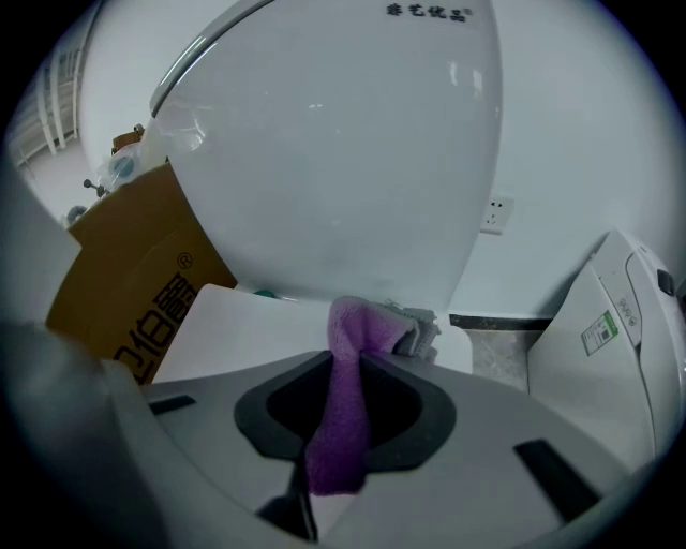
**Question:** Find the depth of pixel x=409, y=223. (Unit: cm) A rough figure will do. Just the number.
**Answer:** 12

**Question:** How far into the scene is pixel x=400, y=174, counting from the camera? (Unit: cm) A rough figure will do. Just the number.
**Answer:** 10

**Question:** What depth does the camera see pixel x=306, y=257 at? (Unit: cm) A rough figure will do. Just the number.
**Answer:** 17

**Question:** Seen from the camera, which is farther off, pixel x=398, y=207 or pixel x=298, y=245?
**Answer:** pixel x=298, y=245

